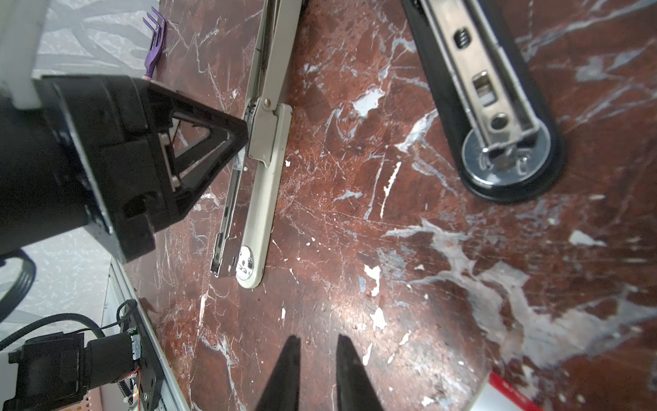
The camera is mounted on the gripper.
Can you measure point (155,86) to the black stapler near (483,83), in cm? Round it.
14 centimeters
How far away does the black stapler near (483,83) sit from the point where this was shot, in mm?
97 millimeters
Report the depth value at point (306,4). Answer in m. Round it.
0.20 meters
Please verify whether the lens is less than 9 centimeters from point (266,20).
No
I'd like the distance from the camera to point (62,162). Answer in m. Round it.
0.09 meters
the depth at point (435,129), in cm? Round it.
13 centimeters
